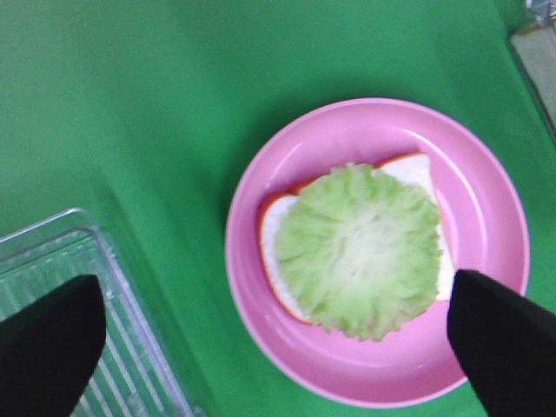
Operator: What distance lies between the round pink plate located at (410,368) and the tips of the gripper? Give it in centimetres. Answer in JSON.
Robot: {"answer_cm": 22.9}
